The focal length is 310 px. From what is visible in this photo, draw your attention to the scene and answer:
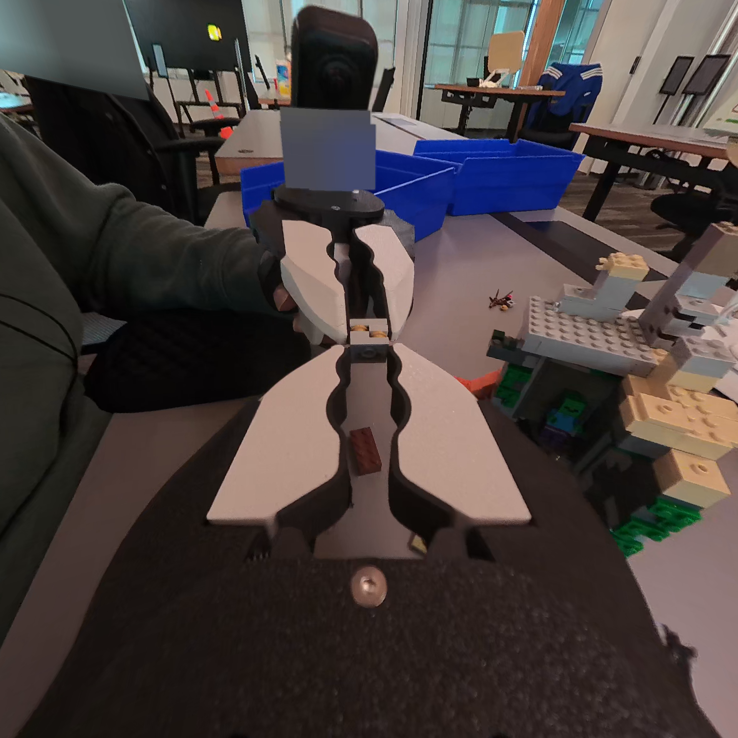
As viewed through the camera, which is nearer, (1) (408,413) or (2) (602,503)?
(1) (408,413)

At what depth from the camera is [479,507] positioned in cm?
6.5

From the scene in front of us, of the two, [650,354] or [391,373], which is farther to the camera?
[650,354]

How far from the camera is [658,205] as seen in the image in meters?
1.78

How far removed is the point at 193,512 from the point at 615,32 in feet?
20.54

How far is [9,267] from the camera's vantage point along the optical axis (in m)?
0.20

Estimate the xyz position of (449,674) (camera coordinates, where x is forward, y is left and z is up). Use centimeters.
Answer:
(4.1, -1.1, -4.0)

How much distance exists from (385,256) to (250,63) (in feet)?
20.67

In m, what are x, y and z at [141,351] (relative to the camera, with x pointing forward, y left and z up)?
(0.273, 0.200, 0.016)

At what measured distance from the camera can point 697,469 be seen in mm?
128

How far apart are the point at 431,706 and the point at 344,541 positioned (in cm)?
16.0

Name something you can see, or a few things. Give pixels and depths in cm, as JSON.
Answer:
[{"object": "brown studded plate", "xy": [365, 450], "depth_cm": 22.0}, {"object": "blocky brick model", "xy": [623, 359], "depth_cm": 16.9}, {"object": "dark grey brick", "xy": [368, 353], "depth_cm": 13.4}]

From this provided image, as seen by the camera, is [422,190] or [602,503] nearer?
[602,503]

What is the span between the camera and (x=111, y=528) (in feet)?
0.61

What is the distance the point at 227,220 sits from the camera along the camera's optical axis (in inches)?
22.56

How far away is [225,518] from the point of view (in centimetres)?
6.3

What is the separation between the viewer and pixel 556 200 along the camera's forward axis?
2.226 ft

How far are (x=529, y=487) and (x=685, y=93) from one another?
557.2 centimetres
